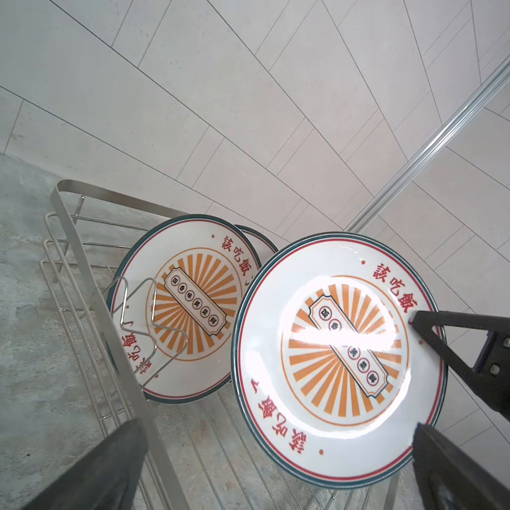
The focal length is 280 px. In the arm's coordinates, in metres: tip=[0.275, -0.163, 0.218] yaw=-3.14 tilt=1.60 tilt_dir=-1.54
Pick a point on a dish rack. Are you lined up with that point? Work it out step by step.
Dish rack: pixel (222, 473)
Where the gripper would land, going straight down: below the picture
Offset right in the picture ≈ 0.100 m
Offset up in the picture ≈ 0.134 m
Picture right, in the arm's axes = (cos(yaw), sin(yaw)) = (cos(-3.14), sin(-3.14)) = (-1.000, -0.002)
Picture up, in the arm's axes = (-sin(yaw), cos(yaw)) = (0.002, -1.000)
Move = offset right × picture right + offset up × picture up = 0.100 × (-1.000, -0.002) + 0.134 × (0.002, -1.000) = (-0.100, -0.134) m
Target = tip + move = (0.275, -0.163) + (-0.100, -0.134) = (0.175, -0.297) m
Length of the move = √((-0.100)² + (-0.134)²) = 0.167 m
Lined up (within 0.02 m)? 0.167 ≥ 0.02, so no
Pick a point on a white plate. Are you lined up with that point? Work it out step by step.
White plate: pixel (339, 378)
Where the gripper would land, going straight down: below the picture
Offset right in the picture ≈ 0.091 m
Offset up in the picture ≈ 0.111 m
Picture right, in the arm's axes = (cos(yaw), sin(yaw)) = (cos(-3.14), sin(-3.14)) = (-1.000, -0.002)
Picture up, in the arm's axes = (-sin(yaw), cos(yaw)) = (0.002, -1.000)
Move = offset right × picture right + offset up × picture up = 0.091 × (-1.000, -0.002) + 0.111 × (0.002, -1.000) = (-0.091, -0.111) m
Target = tip + move = (0.275, -0.163) + (-0.091, -0.111) = (0.184, -0.274) m
Length of the move = √((-0.091)² + (-0.111)²) = 0.144 m
Lined up (within 0.02 m)? 0.144 ≥ 0.02, so no
